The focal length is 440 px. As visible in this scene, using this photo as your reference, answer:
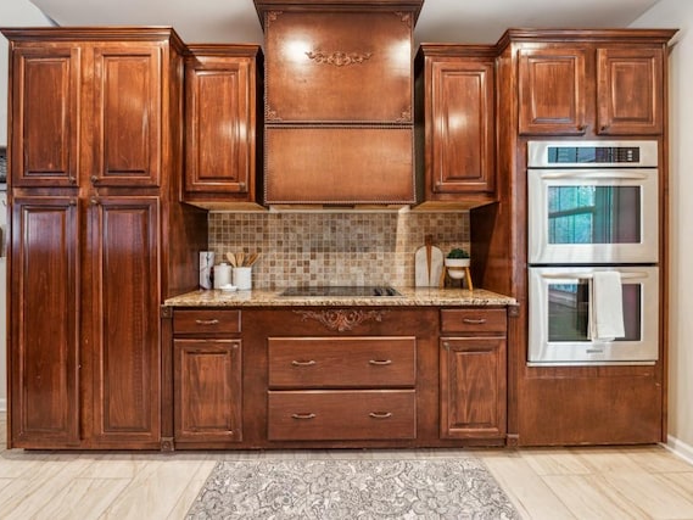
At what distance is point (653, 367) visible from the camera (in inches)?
99.0

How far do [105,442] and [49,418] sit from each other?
0.34m

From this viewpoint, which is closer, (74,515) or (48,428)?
(74,515)

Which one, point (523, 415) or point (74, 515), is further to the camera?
point (523, 415)

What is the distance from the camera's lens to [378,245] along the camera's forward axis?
3176 mm

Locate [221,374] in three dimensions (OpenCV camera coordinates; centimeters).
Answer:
(-70, 64, 242)

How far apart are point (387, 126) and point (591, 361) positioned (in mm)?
1788

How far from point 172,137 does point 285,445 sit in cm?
186

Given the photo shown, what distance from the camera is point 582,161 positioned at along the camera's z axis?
2488 mm

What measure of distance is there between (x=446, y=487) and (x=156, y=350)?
1.68 m

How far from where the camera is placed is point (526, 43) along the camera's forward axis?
2491 millimetres

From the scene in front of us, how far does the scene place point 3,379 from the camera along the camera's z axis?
3.08 m

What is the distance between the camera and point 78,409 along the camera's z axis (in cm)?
240

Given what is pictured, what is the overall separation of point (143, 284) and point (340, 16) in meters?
1.92

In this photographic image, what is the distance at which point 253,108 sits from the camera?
2633mm

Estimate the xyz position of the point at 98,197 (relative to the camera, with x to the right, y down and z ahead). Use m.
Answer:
(-1.38, -0.34, 2.41)

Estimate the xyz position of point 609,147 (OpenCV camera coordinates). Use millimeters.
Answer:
(1493, -636, 2499)

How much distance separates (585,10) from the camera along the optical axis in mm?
2734

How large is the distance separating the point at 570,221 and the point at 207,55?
233cm

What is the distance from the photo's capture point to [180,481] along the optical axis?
7.18ft
